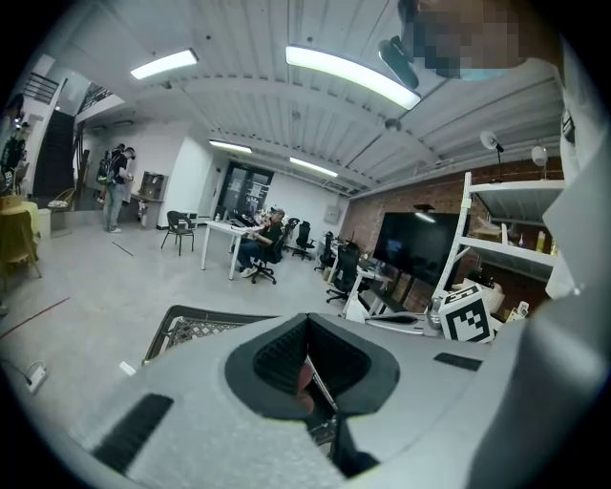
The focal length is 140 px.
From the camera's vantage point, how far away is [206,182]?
4013mm

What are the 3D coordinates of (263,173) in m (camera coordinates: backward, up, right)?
(-4.577, 2.408, -1.452)

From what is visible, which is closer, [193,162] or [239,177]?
[193,162]

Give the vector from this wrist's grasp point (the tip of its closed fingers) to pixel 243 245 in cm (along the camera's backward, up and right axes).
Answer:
(-204.2, 0.8, -96.6)

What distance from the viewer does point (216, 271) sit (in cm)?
208.5

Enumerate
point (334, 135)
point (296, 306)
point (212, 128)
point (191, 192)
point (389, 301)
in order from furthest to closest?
point (191, 192), point (212, 128), point (334, 135), point (296, 306), point (389, 301)

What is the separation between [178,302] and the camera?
1180 millimetres

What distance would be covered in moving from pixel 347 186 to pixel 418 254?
3.595m

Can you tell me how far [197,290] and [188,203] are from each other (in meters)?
3.382

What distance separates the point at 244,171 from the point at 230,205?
1318 mm

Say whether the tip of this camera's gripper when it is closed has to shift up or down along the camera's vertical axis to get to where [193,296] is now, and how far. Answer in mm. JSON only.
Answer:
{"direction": "down", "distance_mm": 571}

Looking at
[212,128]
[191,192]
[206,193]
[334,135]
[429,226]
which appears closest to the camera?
[429,226]

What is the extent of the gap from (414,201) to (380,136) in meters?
1.273

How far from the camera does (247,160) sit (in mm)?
4337

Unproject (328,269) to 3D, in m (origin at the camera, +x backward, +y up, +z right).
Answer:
(-3.330, -0.632, 0.559)

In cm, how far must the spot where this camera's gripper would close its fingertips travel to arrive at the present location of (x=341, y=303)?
263.5

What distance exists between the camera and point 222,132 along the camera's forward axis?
304.8cm

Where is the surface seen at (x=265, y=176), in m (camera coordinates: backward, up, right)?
(-4.588, 2.297, -1.346)

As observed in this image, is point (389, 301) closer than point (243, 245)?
Yes

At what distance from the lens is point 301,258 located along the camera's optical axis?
4644 mm

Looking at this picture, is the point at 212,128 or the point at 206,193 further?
the point at 206,193

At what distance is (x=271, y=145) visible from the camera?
332.2cm

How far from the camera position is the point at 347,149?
269.5 cm

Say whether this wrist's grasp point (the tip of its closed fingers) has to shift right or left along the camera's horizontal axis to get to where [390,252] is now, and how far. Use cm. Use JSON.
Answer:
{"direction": "right", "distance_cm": 112.5}

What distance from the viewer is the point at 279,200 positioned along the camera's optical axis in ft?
15.432

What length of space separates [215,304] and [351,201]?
474.3cm

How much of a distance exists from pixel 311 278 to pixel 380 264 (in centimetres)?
159.9
